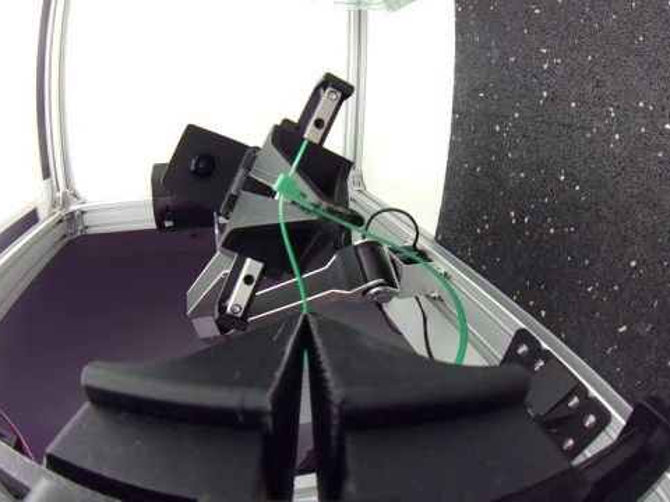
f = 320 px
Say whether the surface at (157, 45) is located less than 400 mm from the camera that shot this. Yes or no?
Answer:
no
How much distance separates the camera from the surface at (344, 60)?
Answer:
approximately 678 mm
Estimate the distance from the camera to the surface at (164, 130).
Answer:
approximately 625 mm
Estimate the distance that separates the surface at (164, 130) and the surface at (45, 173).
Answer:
approximately 329 mm
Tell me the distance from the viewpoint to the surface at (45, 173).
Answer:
approximately 499 mm
